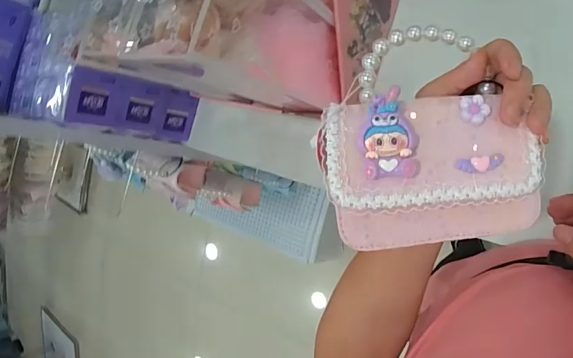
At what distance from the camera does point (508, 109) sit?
0.808ft

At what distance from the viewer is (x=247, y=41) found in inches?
14.45

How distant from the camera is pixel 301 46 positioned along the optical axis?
42.2cm

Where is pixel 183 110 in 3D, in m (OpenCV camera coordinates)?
(-0.182, -0.115, 0.699)

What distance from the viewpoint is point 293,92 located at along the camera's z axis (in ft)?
1.444

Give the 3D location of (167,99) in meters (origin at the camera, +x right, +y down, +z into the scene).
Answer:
(-0.202, -0.127, 0.662)

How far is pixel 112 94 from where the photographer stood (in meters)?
0.544

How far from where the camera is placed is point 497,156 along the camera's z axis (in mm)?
250

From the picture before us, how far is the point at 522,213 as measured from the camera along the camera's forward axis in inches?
10.12

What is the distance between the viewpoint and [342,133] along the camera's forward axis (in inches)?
10.95

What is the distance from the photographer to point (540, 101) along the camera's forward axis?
24.4cm

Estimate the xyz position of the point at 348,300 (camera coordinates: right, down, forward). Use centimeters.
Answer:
(5.3, 10.8, 36.2)
